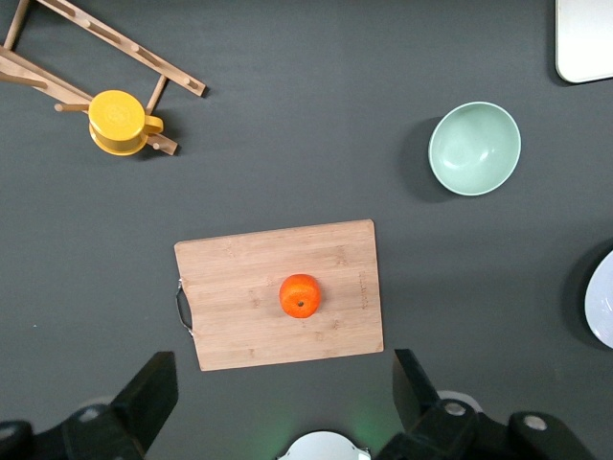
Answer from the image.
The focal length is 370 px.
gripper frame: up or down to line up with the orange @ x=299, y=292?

Shift down.

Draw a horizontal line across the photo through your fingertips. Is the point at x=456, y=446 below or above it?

In the photo, the point at x=456, y=446 is below the fingertips.

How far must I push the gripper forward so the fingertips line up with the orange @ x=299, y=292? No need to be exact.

Looks like 40 cm.

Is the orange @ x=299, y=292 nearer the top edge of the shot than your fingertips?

Yes.

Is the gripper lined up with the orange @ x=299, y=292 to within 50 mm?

no

